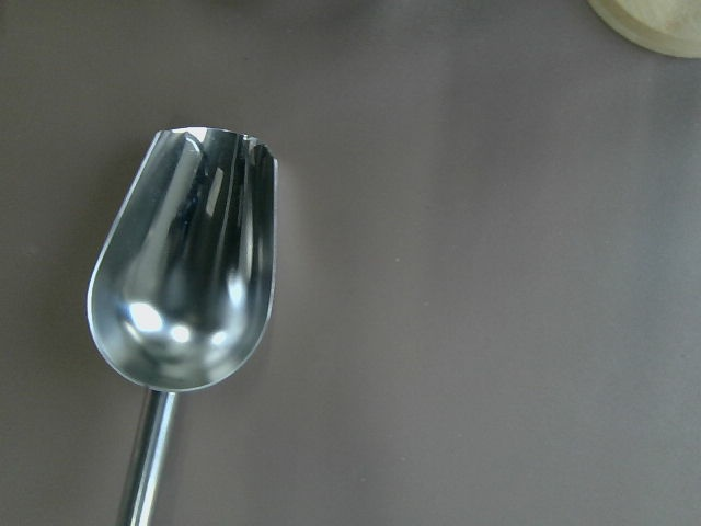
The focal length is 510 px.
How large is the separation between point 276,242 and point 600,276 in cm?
18.8

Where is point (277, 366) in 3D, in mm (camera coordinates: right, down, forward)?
(-44, 63, 303)

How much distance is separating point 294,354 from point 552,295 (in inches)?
6.09

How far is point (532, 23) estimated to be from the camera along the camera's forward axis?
0.928ft

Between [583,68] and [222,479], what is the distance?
32.0cm

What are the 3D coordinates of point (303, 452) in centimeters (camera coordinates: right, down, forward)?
(-2.9, 11.5, 30.6)

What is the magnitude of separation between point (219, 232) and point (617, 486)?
27.4cm

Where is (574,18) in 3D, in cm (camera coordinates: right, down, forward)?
(12.4, -13.6, 28.1)

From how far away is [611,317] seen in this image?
0.955 feet

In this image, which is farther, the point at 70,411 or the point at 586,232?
the point at 70,411

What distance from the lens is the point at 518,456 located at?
0.981 feet

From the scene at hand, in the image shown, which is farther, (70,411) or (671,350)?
(70,411)

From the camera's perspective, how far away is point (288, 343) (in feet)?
0.991

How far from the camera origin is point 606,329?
29.2cm

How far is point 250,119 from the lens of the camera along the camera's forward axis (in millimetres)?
294

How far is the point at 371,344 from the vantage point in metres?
0.300

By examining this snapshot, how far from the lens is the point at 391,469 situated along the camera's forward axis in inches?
11.96

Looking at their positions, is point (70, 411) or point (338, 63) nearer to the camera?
point (338, 63)

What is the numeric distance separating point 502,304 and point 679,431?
12.7 centimetres

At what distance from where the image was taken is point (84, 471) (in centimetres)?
31.4

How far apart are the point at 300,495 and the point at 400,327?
0.394ft
